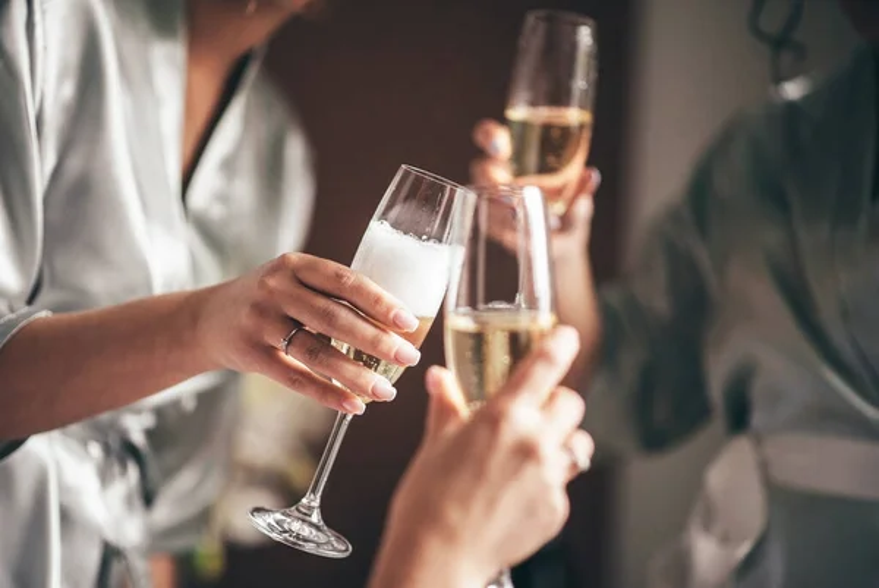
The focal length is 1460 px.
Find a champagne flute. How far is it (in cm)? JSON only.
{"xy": [412, 280], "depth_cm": 80.1}
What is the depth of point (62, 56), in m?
0.90
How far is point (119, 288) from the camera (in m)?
0.96
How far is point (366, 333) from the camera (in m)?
0.75
